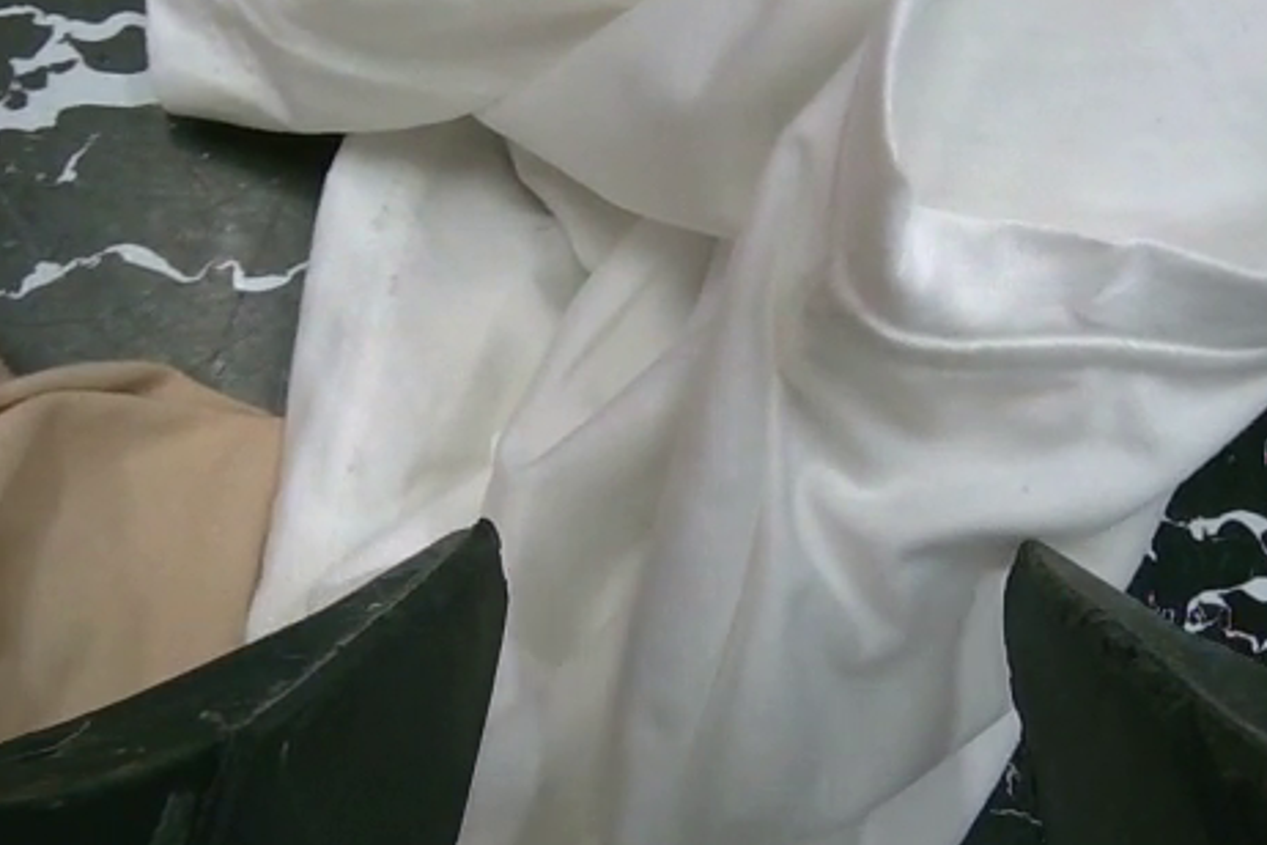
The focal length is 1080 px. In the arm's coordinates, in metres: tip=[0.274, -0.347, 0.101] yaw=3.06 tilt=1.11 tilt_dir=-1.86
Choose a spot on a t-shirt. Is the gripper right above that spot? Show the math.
T-shirt: at (42, 563)
Spot straight below the gripper: (748, 568)
Gap right in the picture ≈ -0.095 m
Gap up in the picture ≈ 0.001 m
Picture right, in the arm's axes = (cos(yaw), sin(yaw)) = (cos(3.06), sin(3.06)) = (-0.997, 0.082)
Picture up, in the arm's axes = (-sin(yaw), cos(yaw)) = (-0.082, -0.997)
Move = gap right × picture right + gap up × picture up = -0.095 × (-0.997, 0.082) + 0.001 × (-0.082, -0.997) = (0.095, -0.009) m
New position = tip + move = (0.274, -0.347) + (0.095, -0.009) = (0.369, -0.356) m
Distance to move = √(0.095² + (-0.009)²) = 0.095 m
Lined up (within 0.02 m)? 0.095 ≥ 0.02, so no
